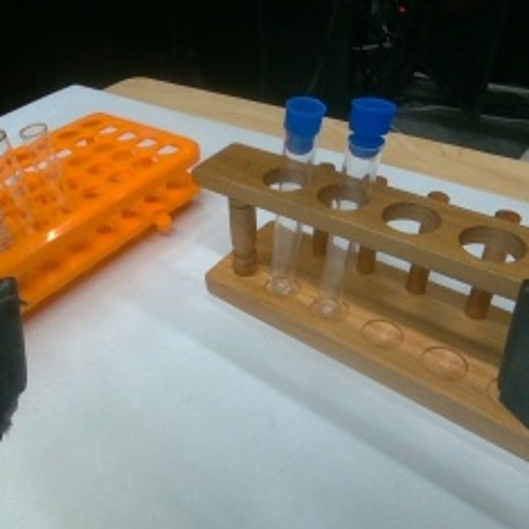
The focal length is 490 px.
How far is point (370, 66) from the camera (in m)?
1.699
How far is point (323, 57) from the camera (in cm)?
146.7
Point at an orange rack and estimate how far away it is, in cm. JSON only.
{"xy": [127, 163], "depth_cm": 33.6}
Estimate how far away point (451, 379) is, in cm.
21.8
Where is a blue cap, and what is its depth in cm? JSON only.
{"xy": [305, 109], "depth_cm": 20.7}
